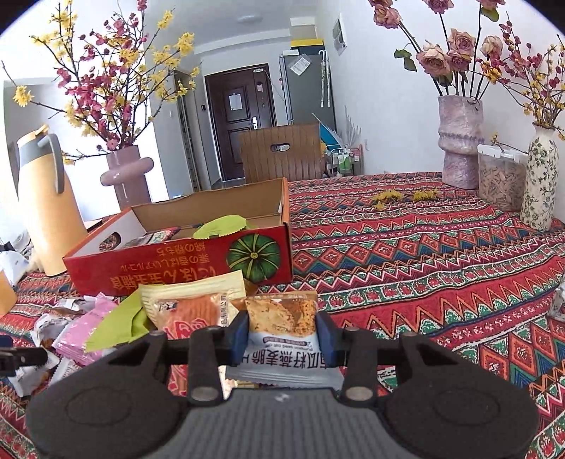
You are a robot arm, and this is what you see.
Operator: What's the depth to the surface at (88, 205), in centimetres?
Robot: 266.9 centimeters
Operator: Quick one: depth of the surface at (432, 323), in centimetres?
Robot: 20.3 centimeters
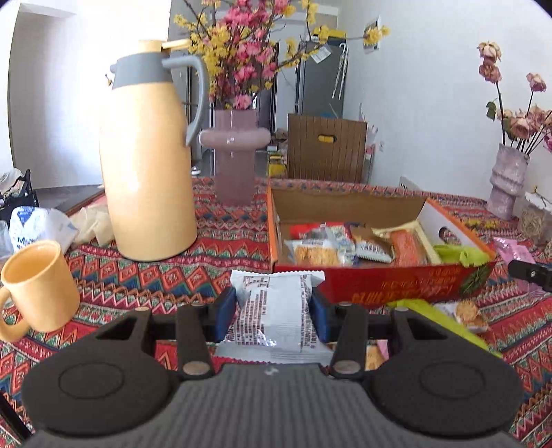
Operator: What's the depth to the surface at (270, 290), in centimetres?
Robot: 13.7 centimeters
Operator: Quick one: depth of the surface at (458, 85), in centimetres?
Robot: 89.6 centimeters
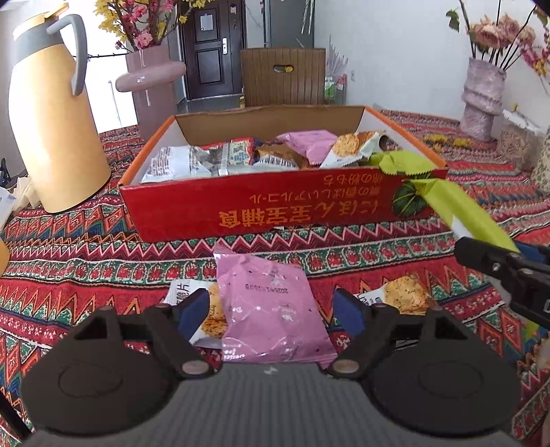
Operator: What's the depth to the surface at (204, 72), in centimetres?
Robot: 391.6 centimeters
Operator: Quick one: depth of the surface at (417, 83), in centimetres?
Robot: 95.2 centimeters
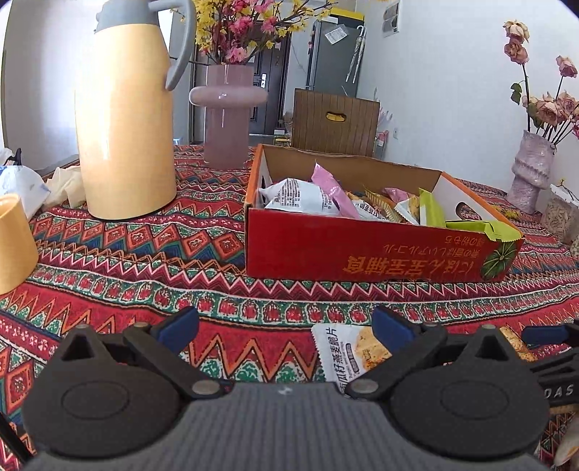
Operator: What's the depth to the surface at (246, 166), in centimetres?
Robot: 52.2 centimeters
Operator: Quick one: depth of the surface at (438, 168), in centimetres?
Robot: 128.6 centimeters
